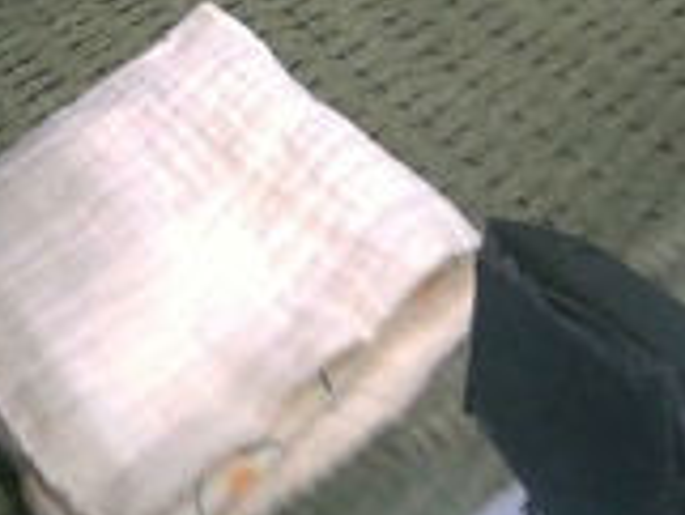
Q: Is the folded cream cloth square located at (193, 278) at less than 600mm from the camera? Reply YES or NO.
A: YES
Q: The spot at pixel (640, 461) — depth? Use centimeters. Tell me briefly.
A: The depth of the spot at pixel (640, 461) is 8.0cm.
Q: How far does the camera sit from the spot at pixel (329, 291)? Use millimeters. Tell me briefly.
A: The spot at pixel (329, 291) is at a depth of 252mm.
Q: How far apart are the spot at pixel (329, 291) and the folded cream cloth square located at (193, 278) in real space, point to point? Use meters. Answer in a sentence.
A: A straight line from the spot at pixel (329, 291) to the folded cream cloth square located at (193, 278) would be 0.036m long.
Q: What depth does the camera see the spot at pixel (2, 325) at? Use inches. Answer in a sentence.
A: The camera is separated from the spot at pixel (2, 325) by 9.0in.
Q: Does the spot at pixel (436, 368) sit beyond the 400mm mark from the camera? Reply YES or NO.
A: NO
